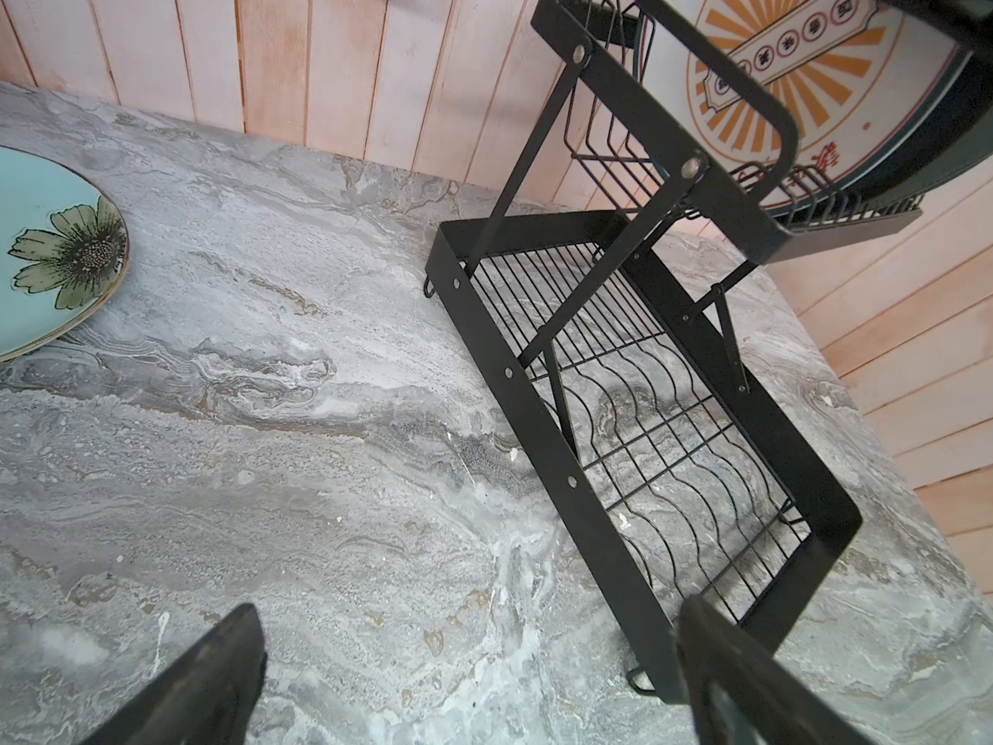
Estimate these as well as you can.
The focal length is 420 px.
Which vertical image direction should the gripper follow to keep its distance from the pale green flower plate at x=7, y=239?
down
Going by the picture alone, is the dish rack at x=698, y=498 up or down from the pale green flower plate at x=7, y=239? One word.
down
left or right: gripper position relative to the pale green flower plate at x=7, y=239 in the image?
right
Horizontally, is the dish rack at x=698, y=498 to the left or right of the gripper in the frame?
right
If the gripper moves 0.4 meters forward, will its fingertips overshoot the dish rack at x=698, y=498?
yes
